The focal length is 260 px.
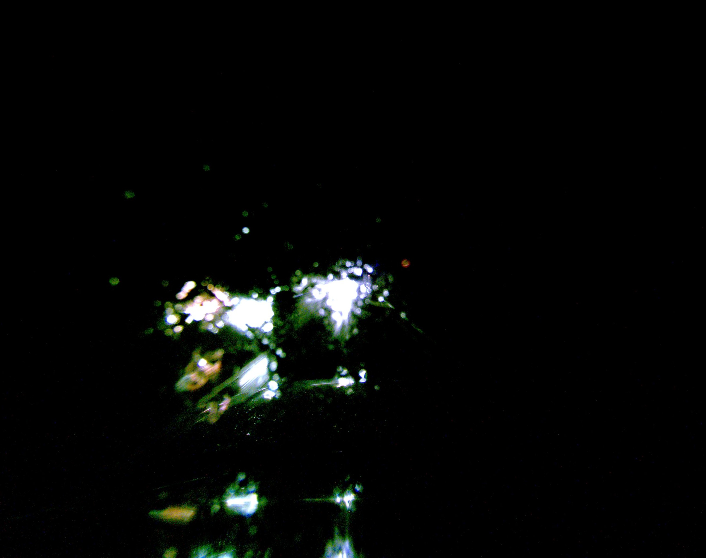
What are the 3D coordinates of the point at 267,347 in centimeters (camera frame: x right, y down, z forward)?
(-206, 156, 601)

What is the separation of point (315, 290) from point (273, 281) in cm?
2588

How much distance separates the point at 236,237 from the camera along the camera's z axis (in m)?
53.8

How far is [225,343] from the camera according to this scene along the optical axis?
714 cm

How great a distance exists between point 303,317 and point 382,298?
10952mm

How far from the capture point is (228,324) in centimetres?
735

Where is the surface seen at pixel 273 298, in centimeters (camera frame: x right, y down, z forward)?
(-254, 62, 797)

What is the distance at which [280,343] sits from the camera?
6744 mm

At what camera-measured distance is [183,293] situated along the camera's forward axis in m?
42.4

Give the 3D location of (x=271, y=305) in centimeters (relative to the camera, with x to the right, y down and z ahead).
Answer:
(-258, 84, 789)

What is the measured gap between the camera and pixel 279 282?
379 inches

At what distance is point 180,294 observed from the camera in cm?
3964

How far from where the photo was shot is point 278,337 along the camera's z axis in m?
6.72

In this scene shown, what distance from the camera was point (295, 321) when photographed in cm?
949
